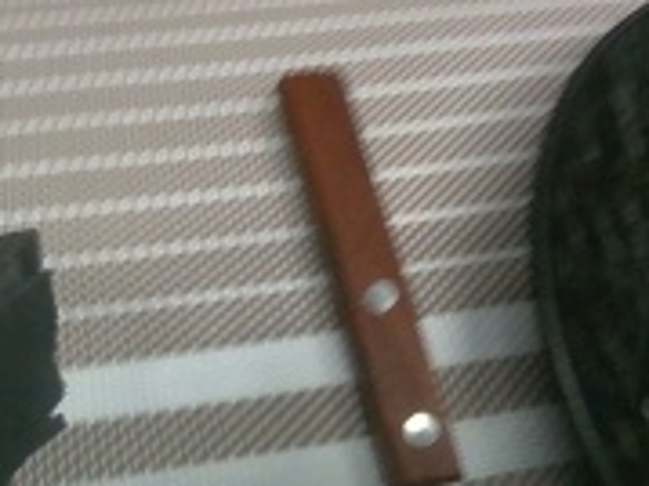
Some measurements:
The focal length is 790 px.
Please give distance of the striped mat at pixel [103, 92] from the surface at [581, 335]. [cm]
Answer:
12.2 centimetres
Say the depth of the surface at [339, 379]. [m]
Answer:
Approximately 0.154 metres.
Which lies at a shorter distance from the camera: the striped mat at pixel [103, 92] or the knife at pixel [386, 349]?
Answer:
The closer one is the knife.
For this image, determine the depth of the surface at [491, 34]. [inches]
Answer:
Approximately 8.5 inches.
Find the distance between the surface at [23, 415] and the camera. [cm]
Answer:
8.7 centimetres from the camera.
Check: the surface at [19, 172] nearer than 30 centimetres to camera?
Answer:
Yes.
